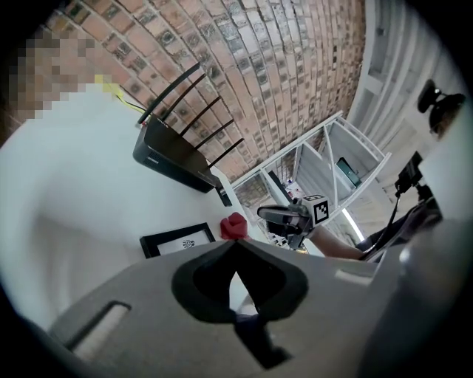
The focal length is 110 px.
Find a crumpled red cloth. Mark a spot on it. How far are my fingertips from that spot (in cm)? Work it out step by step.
Where the fingertips would meet: at (243, 237), depth ≈ 11.0 cm
Crumpled red cloth: at (234, 227), depth ≈ 32.0 cm
Ahead = object depth − fingertip depth = 32.0 − 11.0 = 21.0 cm
Right of the fingertips ≈ -1.1 cm
Down from the fingertips ≈ 6.8 cm
Distance = √(ahead² + right² + down²) = √(21.0² + (-1.1)² + 6.8²) = 22.1 cm
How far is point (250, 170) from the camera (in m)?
0.937
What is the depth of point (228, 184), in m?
0.741
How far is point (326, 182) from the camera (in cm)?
85.9
